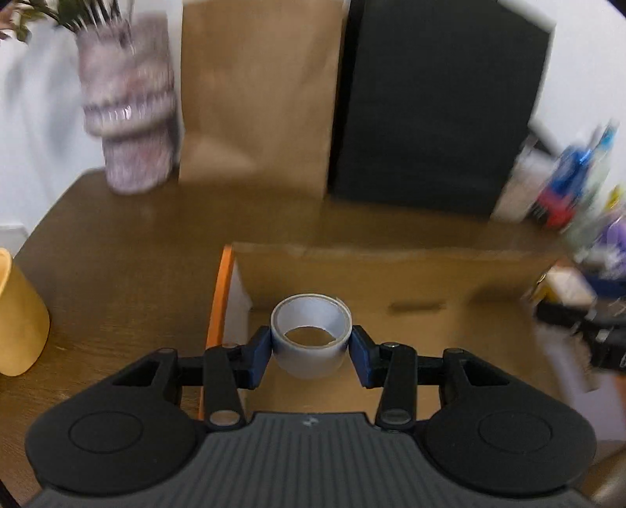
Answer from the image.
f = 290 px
does the spot at pixel (519, 333) sit closer to the lens than the brown paper bag near (254, 90) does
yes
Estimate the real-world distance between the open cardboard box near (430, 270) and the brown paper bag near (254, 90). I need it in millimeters.
279 millimetres
Find the depth of the open cardboard box near (430, 270). I need it in millimeters.
226 millimetres
The pink vase near (127, 113) closer than the spot at pixel (387, 443)?
no
how far apart the black paper bag near (434, 102) and the pink vase near (127, 113)
I need it in millimeters.
354 millimetres
